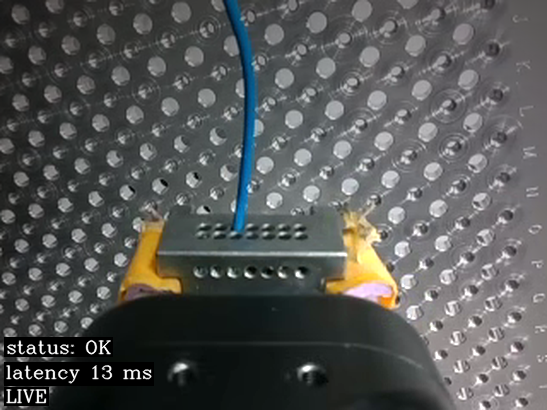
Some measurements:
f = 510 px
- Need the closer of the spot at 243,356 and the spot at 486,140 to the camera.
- the spot at 243,356
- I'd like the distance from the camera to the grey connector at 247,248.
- 11.7 centimetres
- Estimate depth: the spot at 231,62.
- 24.8 centimetres
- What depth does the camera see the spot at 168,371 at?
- 7.4 centimetres
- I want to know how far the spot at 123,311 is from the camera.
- 8.6 centimetres
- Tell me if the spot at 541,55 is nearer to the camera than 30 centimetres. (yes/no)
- yes
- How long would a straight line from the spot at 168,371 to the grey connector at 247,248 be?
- 4.6 centimetres
